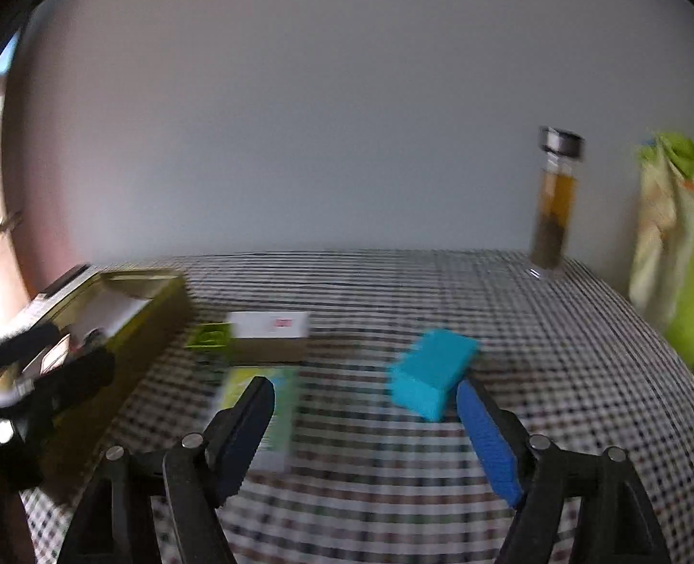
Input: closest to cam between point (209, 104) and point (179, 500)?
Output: Point (179, 500)
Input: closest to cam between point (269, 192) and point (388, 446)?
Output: Point (388, 446)
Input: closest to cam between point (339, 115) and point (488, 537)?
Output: Point (488, 537)
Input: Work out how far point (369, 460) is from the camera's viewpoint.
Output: About 6.0 inches
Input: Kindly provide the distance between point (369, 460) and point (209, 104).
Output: About 20.6 inches
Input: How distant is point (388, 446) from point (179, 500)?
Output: About 5.6 inches
